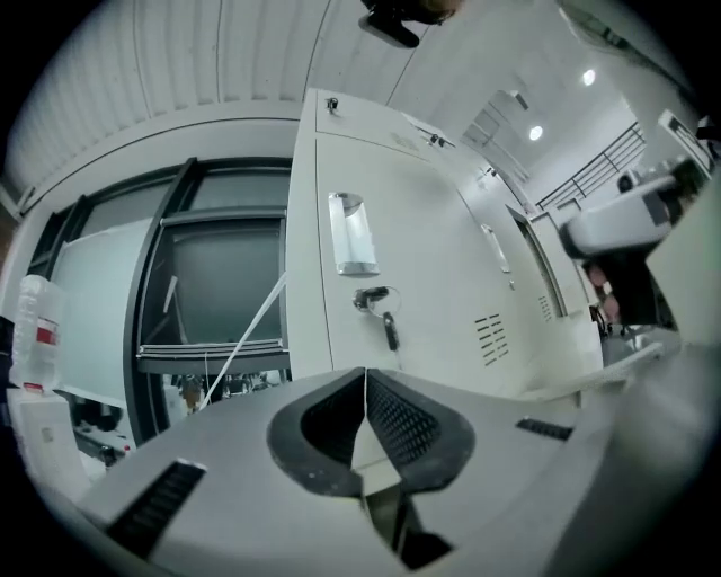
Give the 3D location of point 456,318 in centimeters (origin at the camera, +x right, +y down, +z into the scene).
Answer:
(10.5, 3.5, 17.7)

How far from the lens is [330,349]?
12.3cm

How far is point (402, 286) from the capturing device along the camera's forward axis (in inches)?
6.52

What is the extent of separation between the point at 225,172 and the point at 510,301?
1927 millimetres

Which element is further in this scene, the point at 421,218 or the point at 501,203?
the point at 501,203

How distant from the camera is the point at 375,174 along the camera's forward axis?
224 millimetres

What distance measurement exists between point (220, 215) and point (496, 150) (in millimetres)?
6128

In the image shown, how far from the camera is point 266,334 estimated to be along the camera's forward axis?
2.377ft

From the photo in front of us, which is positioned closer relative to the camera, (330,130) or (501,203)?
(330,130)

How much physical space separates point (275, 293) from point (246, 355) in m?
0.394

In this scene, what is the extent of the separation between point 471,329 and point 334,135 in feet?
1.206

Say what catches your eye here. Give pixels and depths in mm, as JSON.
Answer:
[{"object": "key", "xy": [392, 335], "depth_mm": 138}]

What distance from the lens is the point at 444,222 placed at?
0.236 m

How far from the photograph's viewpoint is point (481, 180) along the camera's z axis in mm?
431

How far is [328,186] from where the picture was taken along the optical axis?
182mm

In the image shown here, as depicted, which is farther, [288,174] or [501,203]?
[288,174]

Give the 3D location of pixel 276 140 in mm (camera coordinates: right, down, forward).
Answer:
(-696, -1178, 1016)

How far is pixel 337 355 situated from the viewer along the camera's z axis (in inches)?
4.85
